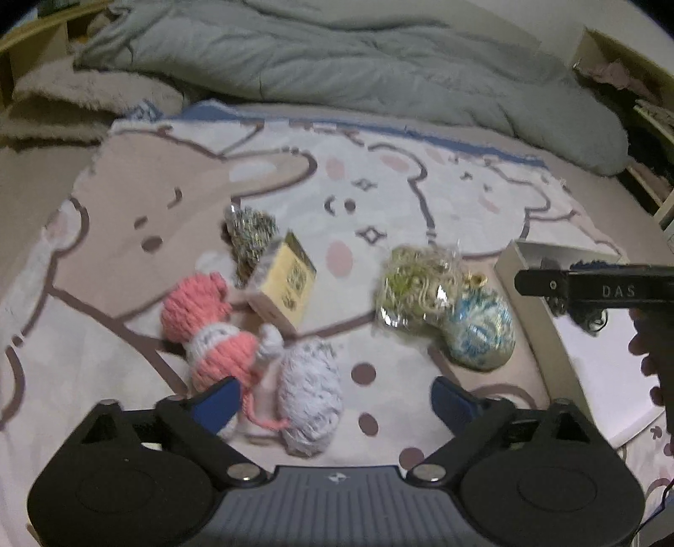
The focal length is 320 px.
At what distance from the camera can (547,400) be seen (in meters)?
0.264

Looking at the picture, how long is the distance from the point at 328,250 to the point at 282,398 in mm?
175

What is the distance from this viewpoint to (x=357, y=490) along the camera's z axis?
0.184 ft

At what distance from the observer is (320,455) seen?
21.3 cm

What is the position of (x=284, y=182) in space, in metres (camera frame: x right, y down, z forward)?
(-0.067, -0.162, 0.382)

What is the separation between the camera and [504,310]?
28.9cm

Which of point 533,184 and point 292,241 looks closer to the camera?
point 292,241

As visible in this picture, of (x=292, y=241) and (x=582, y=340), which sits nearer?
(x=292, y=241)

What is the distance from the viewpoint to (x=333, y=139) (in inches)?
17.65

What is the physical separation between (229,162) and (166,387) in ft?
1.053

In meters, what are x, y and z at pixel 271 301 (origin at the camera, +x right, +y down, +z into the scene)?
(-0.049, -0.004, 0.234)

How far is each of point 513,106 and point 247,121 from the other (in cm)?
72.8

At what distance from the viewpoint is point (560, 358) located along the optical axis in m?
0.255

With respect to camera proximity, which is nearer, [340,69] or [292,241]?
[292,241]

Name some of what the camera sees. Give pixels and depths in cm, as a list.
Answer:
- grey fluffy ball (310, 391): 20.6 cm
- glittery bow (249, 232): 29.3 cm
- yellow box (287, 286): 25.2 cm
- pink-and-white yarn doll (211, 328): 20.1 cm

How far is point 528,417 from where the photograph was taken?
0.081 meters

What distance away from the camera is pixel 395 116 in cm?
61.6

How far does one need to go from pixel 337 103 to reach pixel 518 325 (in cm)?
57.2
